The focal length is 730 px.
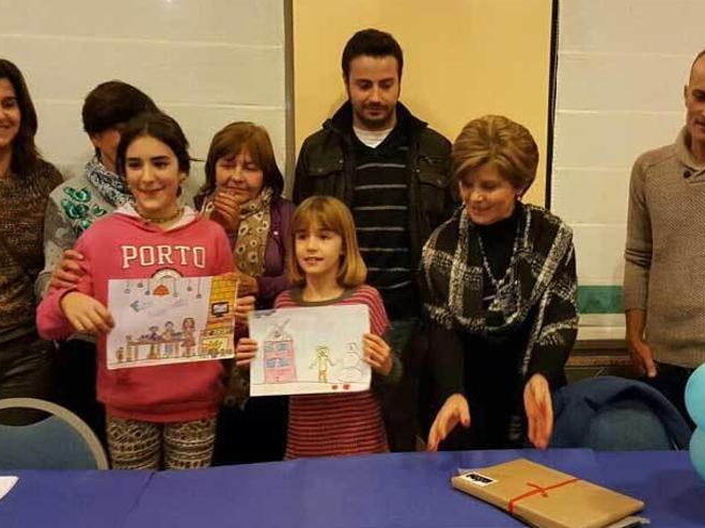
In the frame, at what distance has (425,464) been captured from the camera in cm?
188

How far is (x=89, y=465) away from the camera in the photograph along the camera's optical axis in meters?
2.02

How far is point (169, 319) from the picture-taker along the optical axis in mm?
2122

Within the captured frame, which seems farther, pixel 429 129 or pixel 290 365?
pixel 429 129

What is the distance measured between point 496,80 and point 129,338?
6.60 feet

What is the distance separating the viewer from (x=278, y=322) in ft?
7.00

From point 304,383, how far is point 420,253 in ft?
2.94

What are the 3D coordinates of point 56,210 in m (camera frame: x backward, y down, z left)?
(-2.49, -0.18, 1.02)

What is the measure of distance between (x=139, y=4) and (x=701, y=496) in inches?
108

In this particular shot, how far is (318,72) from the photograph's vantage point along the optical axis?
3.13 meters

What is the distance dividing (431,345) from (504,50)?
161 centimetres

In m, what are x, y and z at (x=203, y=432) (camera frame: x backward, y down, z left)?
(-2.27, 0.53, 0.46)

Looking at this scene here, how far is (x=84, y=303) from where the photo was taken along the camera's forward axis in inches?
82.0

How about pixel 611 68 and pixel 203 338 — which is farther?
pixel 611 68

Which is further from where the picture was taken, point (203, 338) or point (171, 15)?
point (171, 15)

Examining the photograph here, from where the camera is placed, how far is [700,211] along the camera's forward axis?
8.73ft

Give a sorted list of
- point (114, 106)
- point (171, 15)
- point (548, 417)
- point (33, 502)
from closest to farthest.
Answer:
1. point (33, 502)
2. point (548, 417)
3. point (114, 106)
4. point (171, 15)

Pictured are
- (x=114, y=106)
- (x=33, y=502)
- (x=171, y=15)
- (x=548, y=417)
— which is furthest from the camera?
(x=171, y=15)

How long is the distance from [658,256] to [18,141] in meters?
2.40

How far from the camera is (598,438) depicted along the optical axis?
2129 millimetres

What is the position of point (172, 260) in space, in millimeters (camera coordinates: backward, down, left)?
(-2190, -10, 541)

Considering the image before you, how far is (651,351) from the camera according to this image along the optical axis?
2.90m

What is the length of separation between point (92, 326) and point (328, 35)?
5.52 feet
